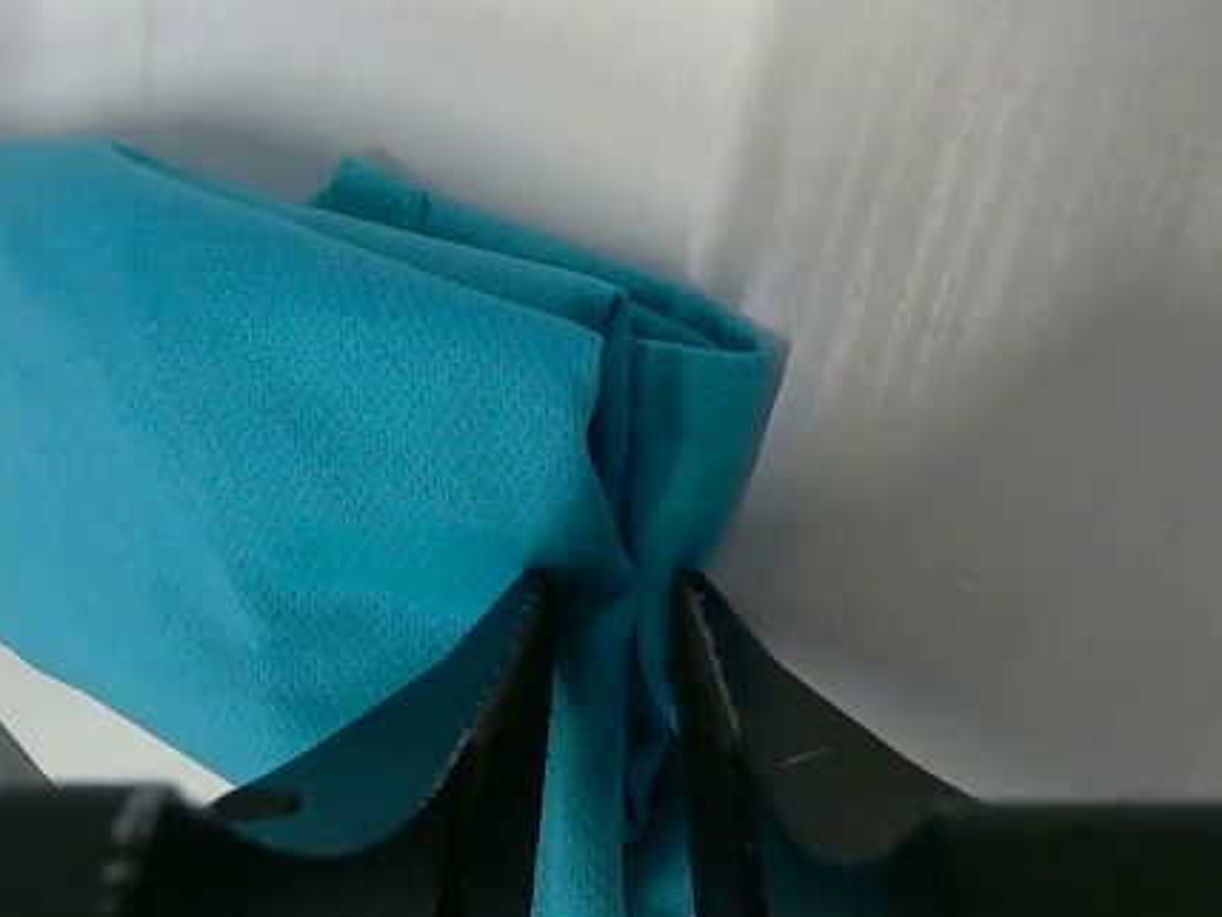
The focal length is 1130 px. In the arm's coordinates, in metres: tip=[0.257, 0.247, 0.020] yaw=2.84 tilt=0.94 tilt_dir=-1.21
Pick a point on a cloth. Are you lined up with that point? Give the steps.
Cloth: at (224, 447)
Spot straight below the gripper: (674, 548)
Offset right in the image ≈ -0.057 m
Offset up in the image ≈ 0.014 m
Image right, in the arm's axes = (cos(yaw), sin(yaw)) = (cos(2.84), sin(2.84)) = (-0.955, 0.297)
Image up, in the arm's axes = (-sin(yaw), cos(yaw)) = (-0.297, -0.955)
Move = offset right × image right + offset up × image up = -0.057 × (-0.955, 0.297) + 0.014 × (-0.297, -0.955) = (0.050, -0.030) m
Goal = tip + move = (0.257, 0.247) + (0.050, -0.030) = (0.307, 0.217) m
Length of the move = √(0.050² + (-0.030)²) = 0.058 m
Lined up (within 0.02 m)? 0.058 ≥ 0.02, so no
